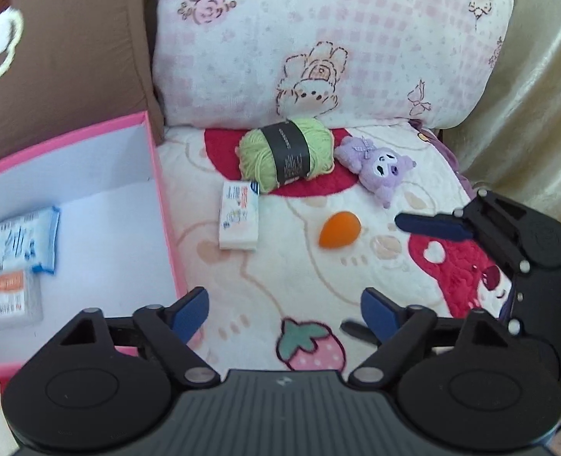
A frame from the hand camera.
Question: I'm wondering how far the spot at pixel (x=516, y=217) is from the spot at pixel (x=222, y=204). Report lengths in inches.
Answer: About 11.0 in, straight-line.

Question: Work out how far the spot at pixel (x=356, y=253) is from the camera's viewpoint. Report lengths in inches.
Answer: About 13.4 in from the camera.

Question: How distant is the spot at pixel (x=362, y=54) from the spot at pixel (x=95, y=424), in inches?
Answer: Somewhere around 17.1 in.

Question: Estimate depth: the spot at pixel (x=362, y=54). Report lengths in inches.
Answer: The depth is 13.2 in.

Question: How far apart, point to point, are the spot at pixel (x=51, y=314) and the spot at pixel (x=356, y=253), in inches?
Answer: roughly 14.5 in

